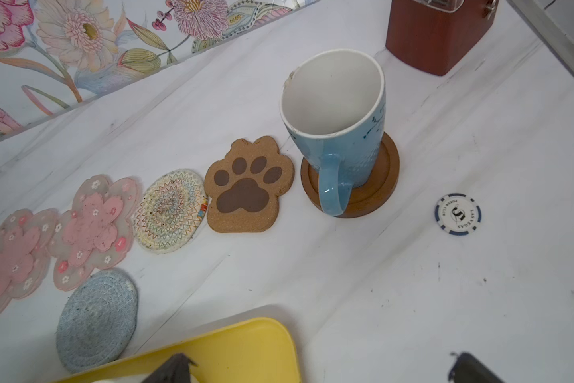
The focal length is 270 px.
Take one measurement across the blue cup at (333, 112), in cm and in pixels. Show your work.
Real size ≈ 12.9 cm
Edges: (333, 50), (333, 216)
Size in the image = 216 - 50 = 166 px
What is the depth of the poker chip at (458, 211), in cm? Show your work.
Real size ≈ 4.0 cm
Edges: (458, 193), (458, 235)
Size in the image = 235 - 193 = 42 px
Distance = focal length × real size / size in the image = 270 × 4.0 / 42 = 25.7 cm
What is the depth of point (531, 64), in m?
0.297
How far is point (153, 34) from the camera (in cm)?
46.3
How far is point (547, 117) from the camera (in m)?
0.271
